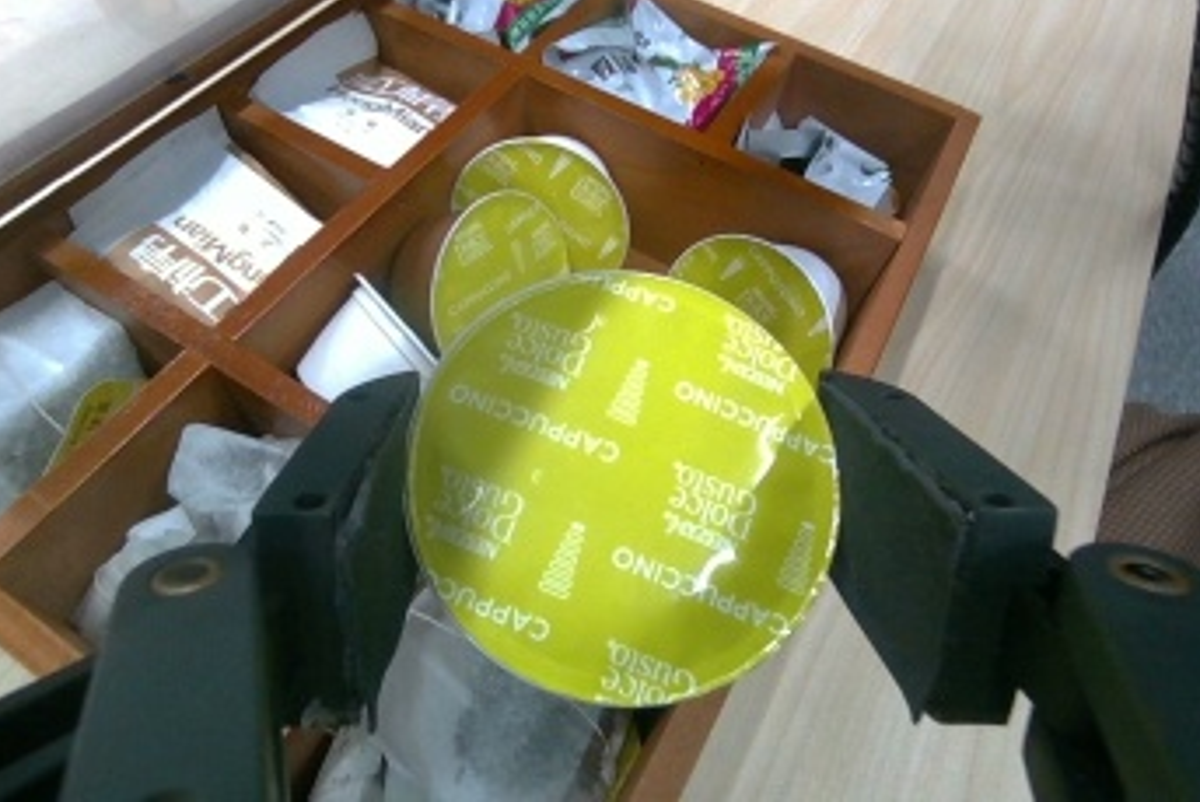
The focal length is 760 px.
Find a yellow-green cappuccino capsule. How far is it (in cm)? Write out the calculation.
Location: (620, 481)
Endpoints: (622, 271), (622, 705)
Size in pixels = 705 - 271 = 434 px
Physical size ~ 4.6 cm
Depth = focal length * physical size / size in pixels = 760 * 4.6 / 434 = 8.1 cm
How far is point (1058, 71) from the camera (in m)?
0.341
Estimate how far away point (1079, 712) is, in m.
0.060
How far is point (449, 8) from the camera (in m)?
0.253
